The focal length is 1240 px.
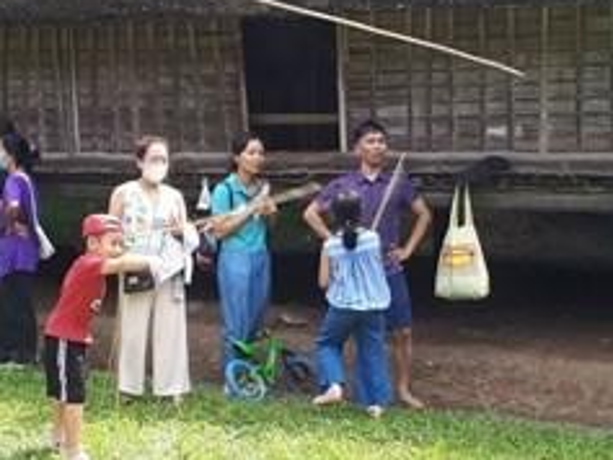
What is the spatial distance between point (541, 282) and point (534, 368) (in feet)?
10.3

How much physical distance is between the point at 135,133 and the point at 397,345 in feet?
11.5

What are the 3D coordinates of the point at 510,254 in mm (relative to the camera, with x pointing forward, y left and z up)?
(12330, -2026, -246)

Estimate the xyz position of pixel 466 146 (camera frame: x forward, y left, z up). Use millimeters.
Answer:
(9164, -1177, 614)

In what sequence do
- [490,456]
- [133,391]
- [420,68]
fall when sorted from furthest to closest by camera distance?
1. [420,68]
2. [133,391]
3. [490,456]

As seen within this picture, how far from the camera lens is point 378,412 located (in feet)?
23.9

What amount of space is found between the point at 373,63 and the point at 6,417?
13.0 ft

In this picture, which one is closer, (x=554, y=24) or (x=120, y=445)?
(x=120, y=445)

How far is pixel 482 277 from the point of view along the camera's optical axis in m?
7.63

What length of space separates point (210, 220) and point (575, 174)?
255cm

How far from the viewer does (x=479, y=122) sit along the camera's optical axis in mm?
9103

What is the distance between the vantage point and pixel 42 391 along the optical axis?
7800 millimetres

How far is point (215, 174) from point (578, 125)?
9.22ft

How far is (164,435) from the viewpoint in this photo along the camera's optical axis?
269 inches

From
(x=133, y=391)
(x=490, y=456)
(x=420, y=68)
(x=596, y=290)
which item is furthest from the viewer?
(x=596, y=290)

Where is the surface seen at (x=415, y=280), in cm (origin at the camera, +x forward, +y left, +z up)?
(1126, -99, -46)

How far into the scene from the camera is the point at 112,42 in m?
10.3

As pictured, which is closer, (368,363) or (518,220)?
(368,363)

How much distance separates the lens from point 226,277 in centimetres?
808

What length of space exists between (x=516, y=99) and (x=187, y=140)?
2730 mm

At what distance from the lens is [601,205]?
864cm

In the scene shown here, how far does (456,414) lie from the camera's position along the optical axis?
292 inches

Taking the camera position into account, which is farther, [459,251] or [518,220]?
[518,220]
